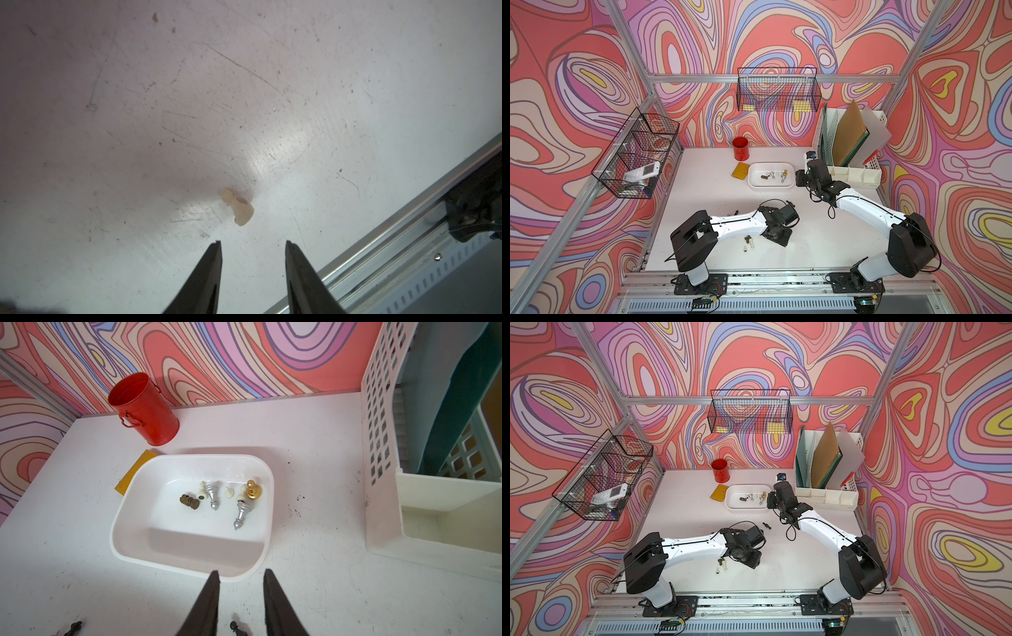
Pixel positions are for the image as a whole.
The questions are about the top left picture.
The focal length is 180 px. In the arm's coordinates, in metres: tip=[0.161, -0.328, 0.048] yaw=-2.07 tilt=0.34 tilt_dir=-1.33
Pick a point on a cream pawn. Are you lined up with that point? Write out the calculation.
Cream pawn: pixel (239, 208)
Where the gripper would land: (239, 214)
Gap right in the picture ≈ 0.001 m
Gap up in the picture ≈ 0.005 m
Picture right, in the arm's axes = (cos(yaw), sin(yaw)) = (cos(-2.07), sin(-2.07)) = (-0.479, -0.878)
Picture up, in the arm's axes = (-sin(yaw), cos(yaw)) = (0.878, -0.479)
Move = gap right × picture right + gap up × picture up = 0.001 × (-0.479, -0.878) + 0.005 × (0.878, -0.479) = (0.004, -0.003) m
Target = tip + move = (0.161, -0.328) + (0.004, -0.003) = (0.165, -0.331) m
Distance to move = √(0.004² + (-0.003)²) = 0.005 m
Lined up (within 0.02 m)? 0.005 < 0.02, so yes
